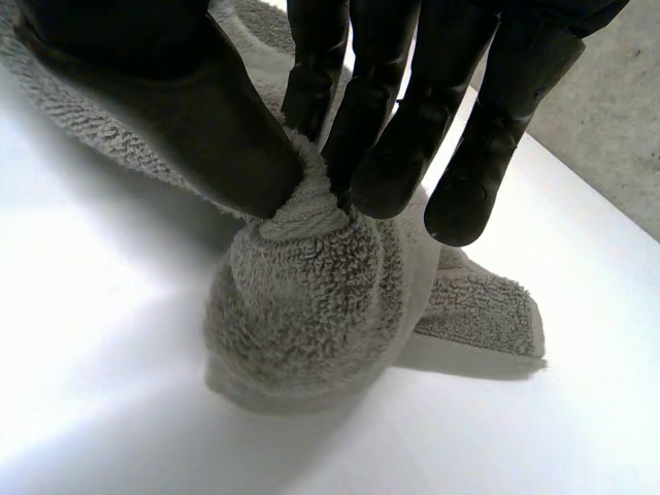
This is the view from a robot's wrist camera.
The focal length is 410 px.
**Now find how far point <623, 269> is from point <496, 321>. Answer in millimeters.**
~273 millimeters

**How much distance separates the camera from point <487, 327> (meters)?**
~0.231 meters

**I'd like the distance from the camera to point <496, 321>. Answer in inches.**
~9.2 inches

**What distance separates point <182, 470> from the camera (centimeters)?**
~13.2 centimeters

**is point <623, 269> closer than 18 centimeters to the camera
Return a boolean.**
false

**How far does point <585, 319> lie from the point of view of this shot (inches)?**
~12.0 inches

